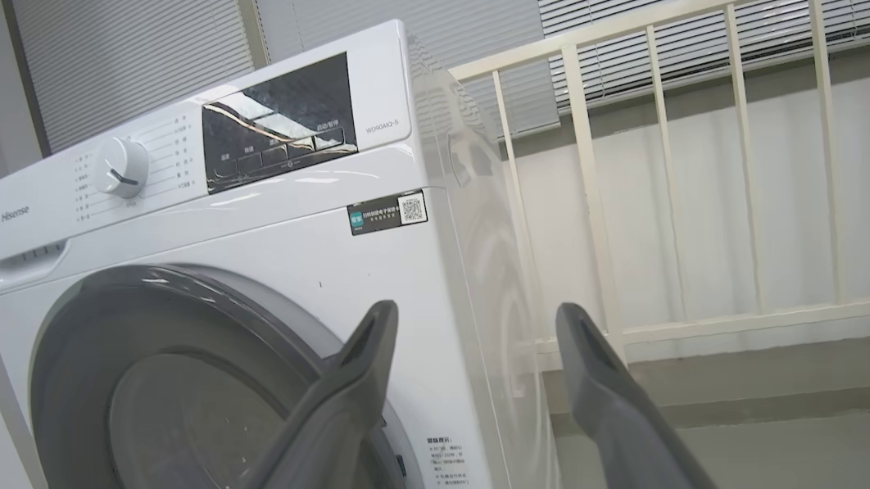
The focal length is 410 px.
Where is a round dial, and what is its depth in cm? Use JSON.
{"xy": [121, 166], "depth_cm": 36.2}
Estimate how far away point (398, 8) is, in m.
0.987
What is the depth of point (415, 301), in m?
0.308
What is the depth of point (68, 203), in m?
0.406
